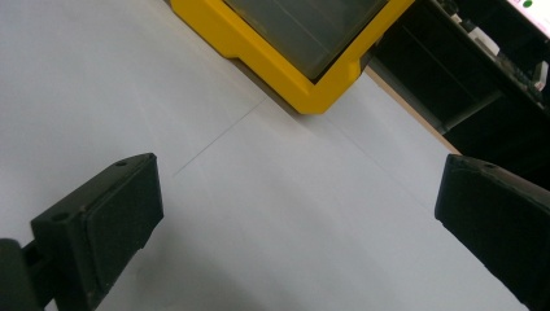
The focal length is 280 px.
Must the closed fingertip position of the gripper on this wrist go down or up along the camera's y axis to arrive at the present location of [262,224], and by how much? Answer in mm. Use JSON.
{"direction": "down", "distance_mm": 28}

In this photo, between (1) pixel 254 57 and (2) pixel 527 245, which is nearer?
(2) pixel 527 245

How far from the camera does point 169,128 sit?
14.1 cm

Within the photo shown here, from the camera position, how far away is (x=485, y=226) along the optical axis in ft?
0.246

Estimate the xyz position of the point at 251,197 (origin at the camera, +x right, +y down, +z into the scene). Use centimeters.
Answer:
(-1.2, 2.2, 14.5)

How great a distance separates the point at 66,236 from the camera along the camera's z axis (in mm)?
52

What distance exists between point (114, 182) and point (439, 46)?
5.176ft

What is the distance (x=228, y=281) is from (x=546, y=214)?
0.336 ft

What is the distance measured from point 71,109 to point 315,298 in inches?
5.42

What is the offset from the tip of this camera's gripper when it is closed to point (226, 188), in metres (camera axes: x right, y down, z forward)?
(-0.033, 0.010, 0.027)

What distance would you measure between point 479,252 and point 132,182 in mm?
96

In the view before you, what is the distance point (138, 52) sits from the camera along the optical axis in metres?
0.158

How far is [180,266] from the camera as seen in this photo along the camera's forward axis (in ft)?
0.355

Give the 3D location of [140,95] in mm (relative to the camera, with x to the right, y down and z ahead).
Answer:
(-68, -31, 143)

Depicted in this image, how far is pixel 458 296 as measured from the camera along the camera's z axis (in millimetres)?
191

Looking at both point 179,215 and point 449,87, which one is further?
point 449,87

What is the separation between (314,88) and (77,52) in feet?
0.427

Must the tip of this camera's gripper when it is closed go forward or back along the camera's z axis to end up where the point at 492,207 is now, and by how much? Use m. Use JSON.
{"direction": "back", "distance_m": 0.040}

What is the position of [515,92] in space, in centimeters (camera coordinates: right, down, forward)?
(80.2, -20.8, 93.1)

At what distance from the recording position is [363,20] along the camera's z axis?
6.25 inches

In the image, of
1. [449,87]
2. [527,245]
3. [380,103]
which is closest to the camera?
[527,245]

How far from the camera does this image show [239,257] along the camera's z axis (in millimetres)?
123

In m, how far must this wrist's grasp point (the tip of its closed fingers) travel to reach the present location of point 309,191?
0.062

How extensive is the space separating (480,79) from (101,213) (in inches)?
63.07

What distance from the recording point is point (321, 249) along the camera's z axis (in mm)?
151

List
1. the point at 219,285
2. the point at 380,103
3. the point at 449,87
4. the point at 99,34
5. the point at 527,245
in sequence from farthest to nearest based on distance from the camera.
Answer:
the point at 449,87, the point at 380,103, the point at 99,34, the point at 219,285, the point at 527,245

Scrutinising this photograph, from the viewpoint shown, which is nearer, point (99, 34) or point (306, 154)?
point (99, 34)
